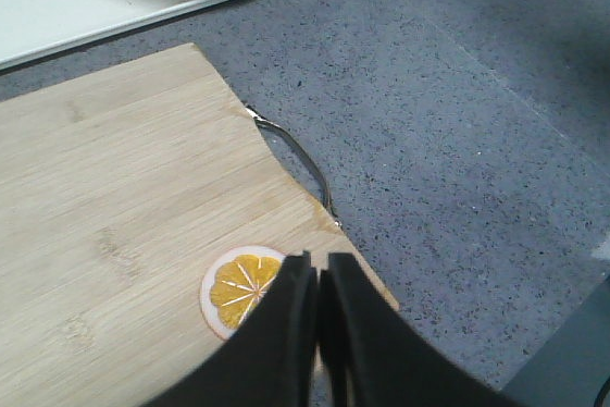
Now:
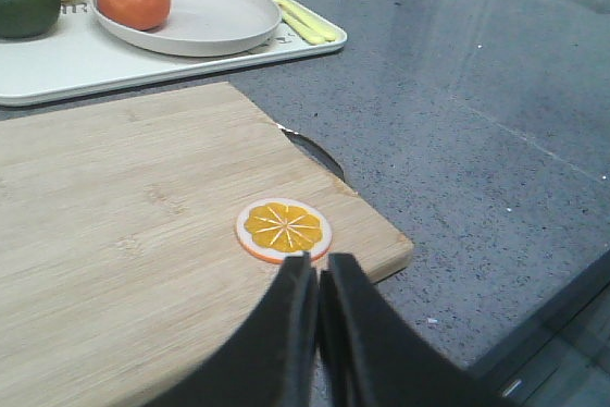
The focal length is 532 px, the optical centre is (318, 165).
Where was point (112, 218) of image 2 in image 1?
[57, 287]
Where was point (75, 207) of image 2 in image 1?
[13, 273]
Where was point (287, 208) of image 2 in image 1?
[260, 262]
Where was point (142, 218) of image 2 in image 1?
[93, 285]
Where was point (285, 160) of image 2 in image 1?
[260, 178]
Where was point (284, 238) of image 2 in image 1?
hidden
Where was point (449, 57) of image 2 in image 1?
out of view
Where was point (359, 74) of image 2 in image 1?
[353, 10]
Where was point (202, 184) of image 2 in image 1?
[162, 224]
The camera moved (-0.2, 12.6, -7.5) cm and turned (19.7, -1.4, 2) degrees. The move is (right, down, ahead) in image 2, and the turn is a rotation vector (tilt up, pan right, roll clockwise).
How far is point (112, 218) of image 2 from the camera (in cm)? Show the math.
Match in image 1: (57, 287)
Lens distortion: small
Without the rotation = (57, 287) rotated by (-19.7, 1.4, -2) degrees = (42, 513)
Shift in y = 513 - 218 = 295 px
Pixels from centre = 513 - 165 = 348 px
Depth = (focal length * move down - pixels from centre * move ahead) / shift = (532 * 12.6 - 348 * (-7.5)) / 295 = (6703.2 - (-2610)) / 295 = 9313.2 / 295 = 31.6 cm
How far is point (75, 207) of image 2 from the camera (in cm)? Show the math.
Match in image 1: (13, 273)
Lens distortion: small
Without the rotation = (13, 273) rotated by (-19.7, 1.4, -2) degrees = (-5, 496)
Shift in y = 496 - 207 = 289 px
Pixels from centre = 496 - 165 = 331 px
Depth = (focal length * move down - pixels from centre * move ahead) / shift = (532 * 12.6 - 331 * (-7.5)) / 289 = (6703.2 - (-2482.5)) / 289 = 9185.7 / 289 = 31.8 cm
